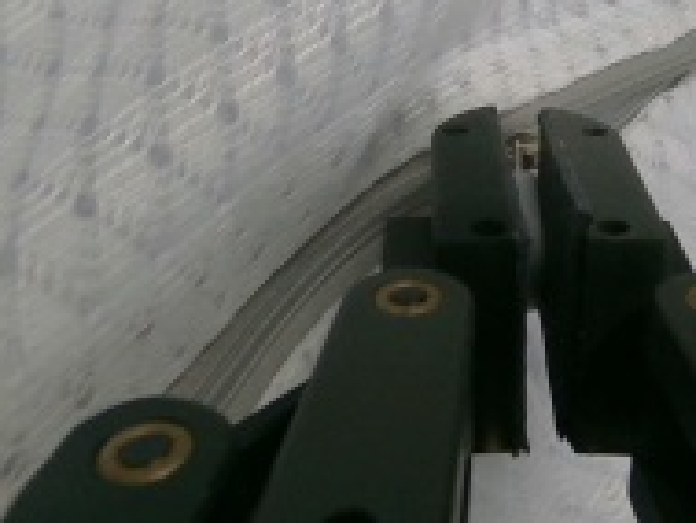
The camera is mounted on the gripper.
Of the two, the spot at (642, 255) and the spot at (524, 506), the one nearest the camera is the spot at (642, 255).
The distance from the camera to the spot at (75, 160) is 11.3 cm.
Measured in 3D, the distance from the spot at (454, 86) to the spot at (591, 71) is 3.0 cm.
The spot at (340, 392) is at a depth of 6.6 cm.
